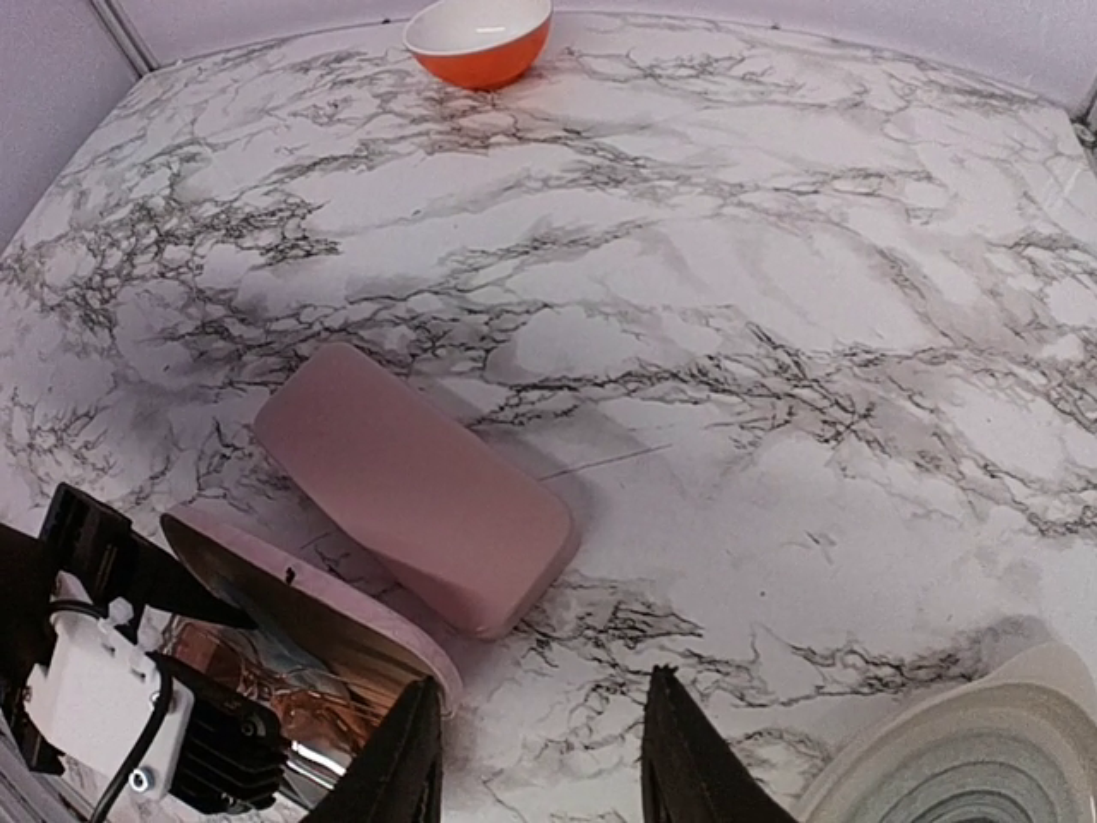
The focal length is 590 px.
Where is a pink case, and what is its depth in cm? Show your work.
Location: (467, 530)
Edge pixels: (365, 545), (462, 429)
Span in the image = √((462 − 365)² + (545 − 429)²) = 151 px
Physical span ≈ 6.5 cm
Depth = focal length × physical span ÷ span in the image = 590 × 6.5 ÷ 151 = 25.4 cm
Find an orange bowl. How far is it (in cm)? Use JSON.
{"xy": [489, 26], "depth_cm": 42.1}
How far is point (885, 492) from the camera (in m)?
0.24
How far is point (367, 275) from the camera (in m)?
0.35
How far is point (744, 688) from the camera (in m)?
0.21
